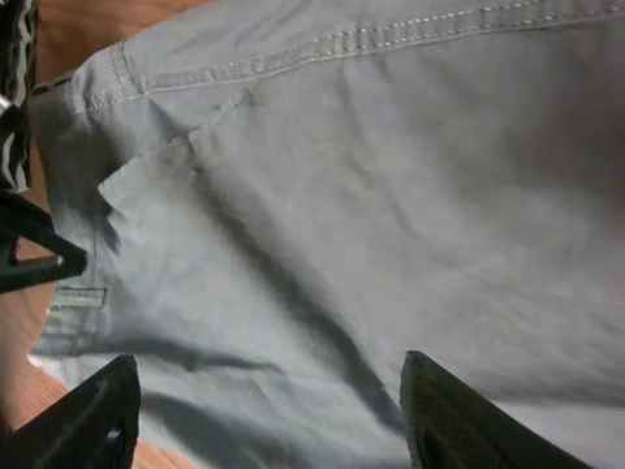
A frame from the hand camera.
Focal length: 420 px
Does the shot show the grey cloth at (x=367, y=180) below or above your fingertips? above
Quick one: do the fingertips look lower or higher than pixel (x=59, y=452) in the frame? higher
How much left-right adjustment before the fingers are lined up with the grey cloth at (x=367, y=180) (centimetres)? right: 4.7 centimeters
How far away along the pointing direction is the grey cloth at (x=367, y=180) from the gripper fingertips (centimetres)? 12.1 centimeters
